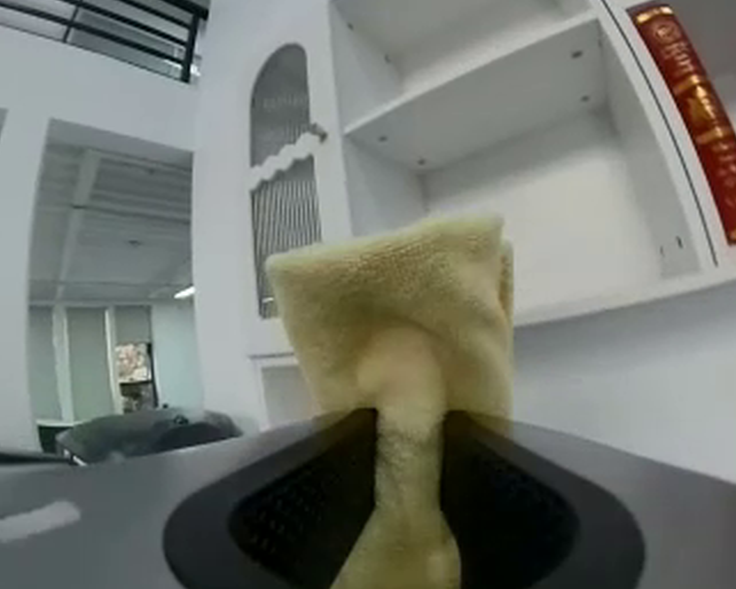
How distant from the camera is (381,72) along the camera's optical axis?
2.070 ft

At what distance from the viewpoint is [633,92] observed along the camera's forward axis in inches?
10.38

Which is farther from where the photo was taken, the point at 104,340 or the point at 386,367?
the point at 104,340

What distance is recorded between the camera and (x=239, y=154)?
66.8cm

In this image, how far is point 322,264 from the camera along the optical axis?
104 millimetres

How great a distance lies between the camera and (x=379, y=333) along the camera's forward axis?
0.355 ft

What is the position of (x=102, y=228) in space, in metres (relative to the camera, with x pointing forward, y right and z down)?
(2.616, -2.286, -0.498)

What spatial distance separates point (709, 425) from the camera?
0.386 meters

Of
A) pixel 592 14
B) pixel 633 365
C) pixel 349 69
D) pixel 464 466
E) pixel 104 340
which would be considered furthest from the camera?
pixel 104 340

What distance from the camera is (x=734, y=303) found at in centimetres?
36.2

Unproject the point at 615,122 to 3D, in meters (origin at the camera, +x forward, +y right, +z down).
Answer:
(0.422, 0.391, -0.269)

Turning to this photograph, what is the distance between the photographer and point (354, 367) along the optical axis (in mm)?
114

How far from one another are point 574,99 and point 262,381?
0.719 m

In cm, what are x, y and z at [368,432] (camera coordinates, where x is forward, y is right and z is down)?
(10.7, -0.1, 4.3)

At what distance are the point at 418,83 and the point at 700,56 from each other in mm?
553

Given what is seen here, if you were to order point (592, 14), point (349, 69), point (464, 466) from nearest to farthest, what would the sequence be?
point (464, 466), point (592, 14), point (349, 69)

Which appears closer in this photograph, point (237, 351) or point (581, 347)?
point (581, 347)

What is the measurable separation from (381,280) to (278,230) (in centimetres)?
51.8

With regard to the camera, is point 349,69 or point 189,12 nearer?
point 349,69

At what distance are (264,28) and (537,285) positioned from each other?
57.52 inches

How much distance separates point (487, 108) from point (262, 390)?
611 mm

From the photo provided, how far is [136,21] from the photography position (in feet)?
5.373

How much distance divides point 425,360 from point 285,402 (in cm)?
60.2
